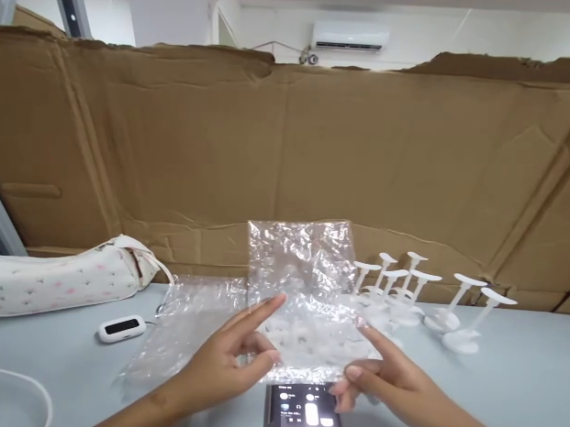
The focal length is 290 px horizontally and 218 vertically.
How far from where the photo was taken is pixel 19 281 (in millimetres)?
367

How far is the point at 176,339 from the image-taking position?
358 mm

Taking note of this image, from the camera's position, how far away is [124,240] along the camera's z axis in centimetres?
45.5

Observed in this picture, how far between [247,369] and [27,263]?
0.375 metres

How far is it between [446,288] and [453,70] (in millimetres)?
452

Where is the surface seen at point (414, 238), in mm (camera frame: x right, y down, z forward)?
(230, 64, 531)

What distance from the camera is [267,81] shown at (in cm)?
44.6

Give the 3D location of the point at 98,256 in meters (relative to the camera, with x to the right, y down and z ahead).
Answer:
(-0.282, 0.086, 0.414)

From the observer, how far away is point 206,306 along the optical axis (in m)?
0.434

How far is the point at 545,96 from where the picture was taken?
455 mm

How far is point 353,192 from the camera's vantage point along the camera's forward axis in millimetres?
509

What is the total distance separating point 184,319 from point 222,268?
154mm

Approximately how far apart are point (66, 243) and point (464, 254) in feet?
2.460

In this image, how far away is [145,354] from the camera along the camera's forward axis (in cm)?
32.2

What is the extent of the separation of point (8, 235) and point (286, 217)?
49.3 centimetres

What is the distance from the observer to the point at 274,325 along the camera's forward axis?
15.30 inches

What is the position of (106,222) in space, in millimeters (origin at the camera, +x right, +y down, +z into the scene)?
(-327, 23, 520)

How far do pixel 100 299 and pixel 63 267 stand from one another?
106mm

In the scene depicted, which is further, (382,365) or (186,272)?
(186,272)
